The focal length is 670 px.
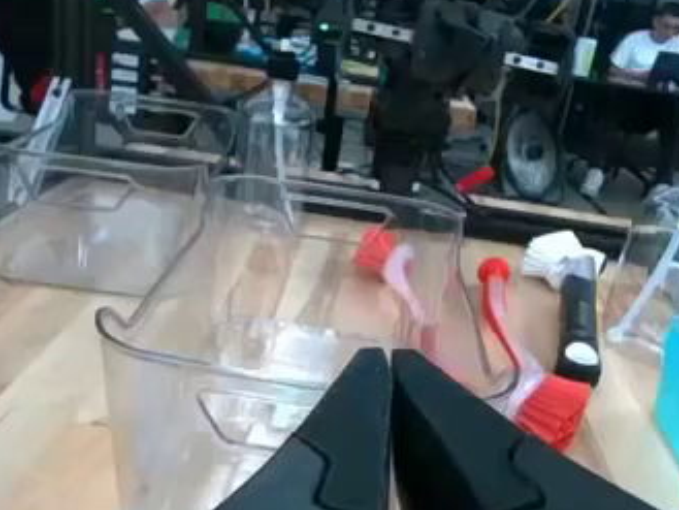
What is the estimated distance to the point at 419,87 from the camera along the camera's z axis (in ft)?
2.269

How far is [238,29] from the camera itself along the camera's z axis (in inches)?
74.25

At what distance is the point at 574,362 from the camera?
18.15 inches

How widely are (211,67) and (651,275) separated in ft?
4.660

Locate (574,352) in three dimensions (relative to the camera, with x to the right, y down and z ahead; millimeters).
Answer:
(166, 68, 471)

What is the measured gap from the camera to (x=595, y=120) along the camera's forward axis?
15.327 feet

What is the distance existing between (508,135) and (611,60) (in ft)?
2.697

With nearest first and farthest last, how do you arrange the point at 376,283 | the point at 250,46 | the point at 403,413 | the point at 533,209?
the point at 403,413
the point at 376,283
the point at 533,209
the point at 250,46

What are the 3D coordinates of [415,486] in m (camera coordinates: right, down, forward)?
(0.010, 0.030, 0.087)

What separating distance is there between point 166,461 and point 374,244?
34.3 cm

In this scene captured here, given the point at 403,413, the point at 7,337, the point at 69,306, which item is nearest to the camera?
the point at 403,413

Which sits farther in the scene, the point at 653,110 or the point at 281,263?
the point at 653,110

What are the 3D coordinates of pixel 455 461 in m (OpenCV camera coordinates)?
(0.012, 0.021, 0.069)

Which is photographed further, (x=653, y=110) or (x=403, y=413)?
(x=653, y=110)

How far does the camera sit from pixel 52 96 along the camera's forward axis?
70.5 cm

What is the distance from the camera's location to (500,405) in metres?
0.421

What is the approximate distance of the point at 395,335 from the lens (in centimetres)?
50.5

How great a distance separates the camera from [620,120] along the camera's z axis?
15.129ft

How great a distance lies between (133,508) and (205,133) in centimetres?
51.9

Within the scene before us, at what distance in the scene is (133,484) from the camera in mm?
297

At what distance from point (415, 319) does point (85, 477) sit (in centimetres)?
28.5

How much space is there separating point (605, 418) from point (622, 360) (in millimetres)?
96
